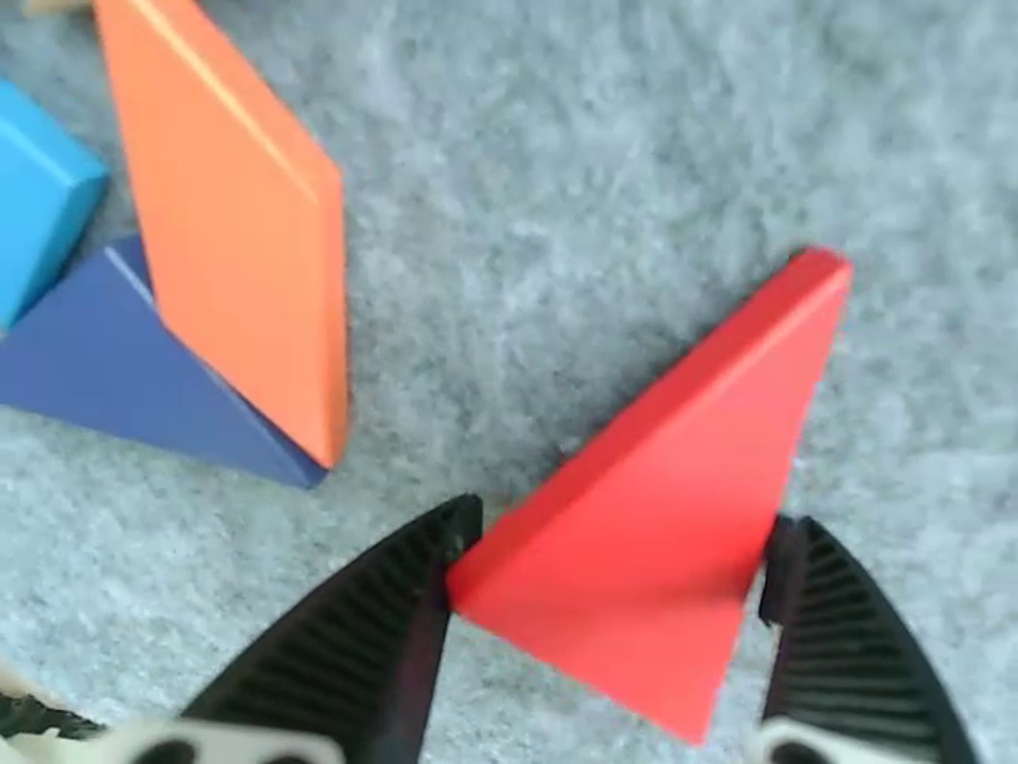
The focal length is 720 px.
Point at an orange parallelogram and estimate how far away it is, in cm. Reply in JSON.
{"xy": [239, 191], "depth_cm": 9.1}
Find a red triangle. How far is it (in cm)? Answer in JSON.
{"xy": [616, 576], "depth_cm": 10.8}
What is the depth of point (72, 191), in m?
0.102
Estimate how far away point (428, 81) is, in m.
0.094
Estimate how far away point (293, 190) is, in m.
0.089
